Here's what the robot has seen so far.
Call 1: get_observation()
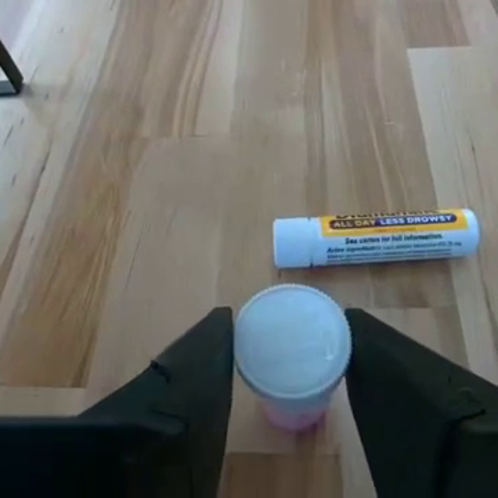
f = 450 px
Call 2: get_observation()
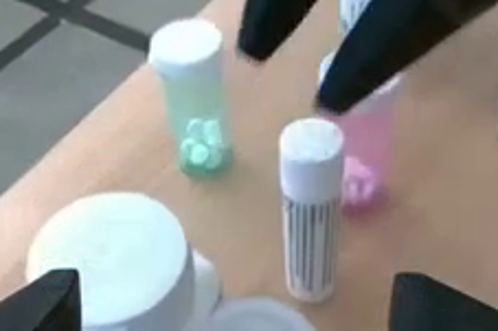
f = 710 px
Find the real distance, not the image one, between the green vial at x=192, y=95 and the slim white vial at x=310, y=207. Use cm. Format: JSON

{"result_cm": 7.9}

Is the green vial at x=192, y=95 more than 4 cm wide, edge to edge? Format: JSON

{"result": false}

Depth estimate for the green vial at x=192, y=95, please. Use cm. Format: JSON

{"result_cm": 26.7}

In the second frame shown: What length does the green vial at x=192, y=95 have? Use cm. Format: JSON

{"result_cm": 6.5}

